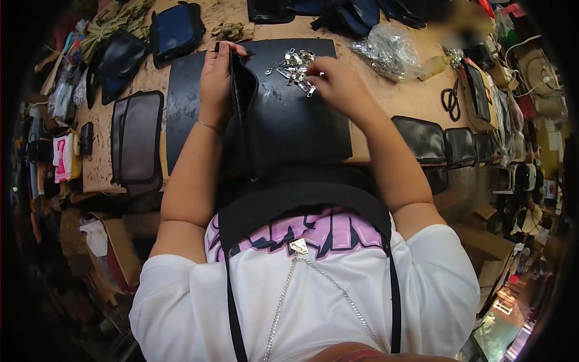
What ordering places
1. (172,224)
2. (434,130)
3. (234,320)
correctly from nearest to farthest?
(234,320)
(172,224)
(434,130)

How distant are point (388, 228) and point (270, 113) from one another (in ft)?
0.977

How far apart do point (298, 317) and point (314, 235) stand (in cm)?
9.9

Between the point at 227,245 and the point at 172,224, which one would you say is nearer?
the point at 227,245

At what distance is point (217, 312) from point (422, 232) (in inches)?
10.40

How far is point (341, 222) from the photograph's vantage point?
0.212m

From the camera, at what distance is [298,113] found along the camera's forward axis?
0.366m

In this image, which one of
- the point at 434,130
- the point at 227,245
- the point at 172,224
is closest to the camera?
the point at 227,245

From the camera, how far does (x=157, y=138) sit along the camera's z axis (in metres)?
0.347

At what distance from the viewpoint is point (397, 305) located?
0.444 feet

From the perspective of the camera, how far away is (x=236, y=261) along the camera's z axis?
0.597 feet

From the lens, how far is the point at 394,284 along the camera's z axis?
0.155 metres

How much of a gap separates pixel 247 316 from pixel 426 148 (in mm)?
531

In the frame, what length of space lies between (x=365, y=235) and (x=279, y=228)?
0.102 meters

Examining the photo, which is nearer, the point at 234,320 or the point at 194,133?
the point at 234,320

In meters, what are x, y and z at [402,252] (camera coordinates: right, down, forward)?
(0.137, 0.094, 0.193)

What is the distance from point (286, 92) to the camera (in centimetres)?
35.6

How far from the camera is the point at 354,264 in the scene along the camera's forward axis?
0.174m

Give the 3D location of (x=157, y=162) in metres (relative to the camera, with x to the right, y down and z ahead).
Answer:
(-0.326, -0.039, 0.352)

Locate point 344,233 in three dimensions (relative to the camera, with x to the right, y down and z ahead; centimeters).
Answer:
(5.8, 6.3, 20.3)

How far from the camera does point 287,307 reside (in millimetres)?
156

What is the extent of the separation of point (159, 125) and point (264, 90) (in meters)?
0.270

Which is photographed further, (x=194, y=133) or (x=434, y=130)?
(x=434, y=130)
